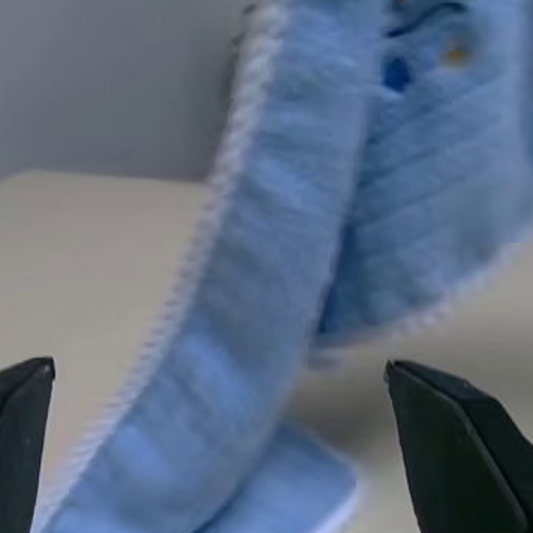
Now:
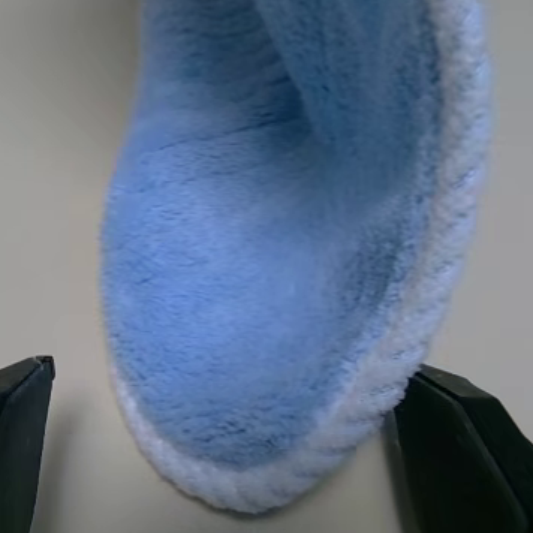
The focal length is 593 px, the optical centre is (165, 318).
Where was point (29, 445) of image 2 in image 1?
on the gripper
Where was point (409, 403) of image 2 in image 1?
on the gripper
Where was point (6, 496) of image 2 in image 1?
on the gripper
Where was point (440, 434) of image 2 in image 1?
on the gripper
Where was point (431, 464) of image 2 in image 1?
on the gripper
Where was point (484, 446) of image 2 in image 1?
on the gripper
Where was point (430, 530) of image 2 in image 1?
on the gripper
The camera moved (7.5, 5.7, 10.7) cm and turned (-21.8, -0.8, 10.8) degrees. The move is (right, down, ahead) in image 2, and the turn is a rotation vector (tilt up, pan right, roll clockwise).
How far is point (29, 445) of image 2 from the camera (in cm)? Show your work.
Same point in image 1: it moves with the camera, so can't triangulate
Depth by eye ~ 11.0 cm
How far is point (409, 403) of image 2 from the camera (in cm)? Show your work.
Same point in image 1: it moves with the camera, so can't triangulate
Depth by eye ~ 11.1 cm
